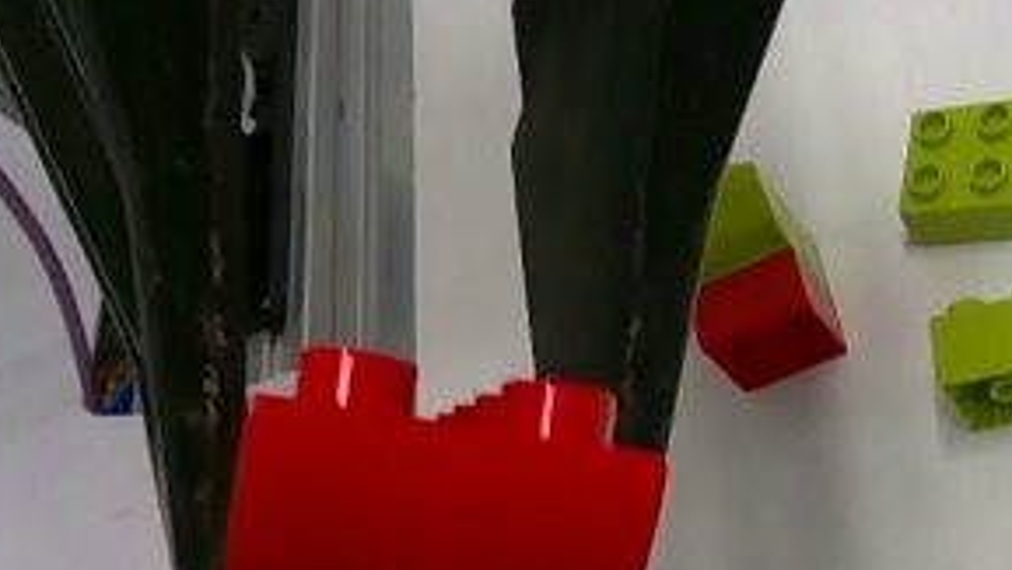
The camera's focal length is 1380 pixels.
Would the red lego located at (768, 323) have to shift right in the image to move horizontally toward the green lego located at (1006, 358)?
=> Yes
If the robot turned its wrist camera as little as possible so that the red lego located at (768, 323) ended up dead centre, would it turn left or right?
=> Right
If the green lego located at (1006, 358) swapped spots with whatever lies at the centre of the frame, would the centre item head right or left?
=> Right
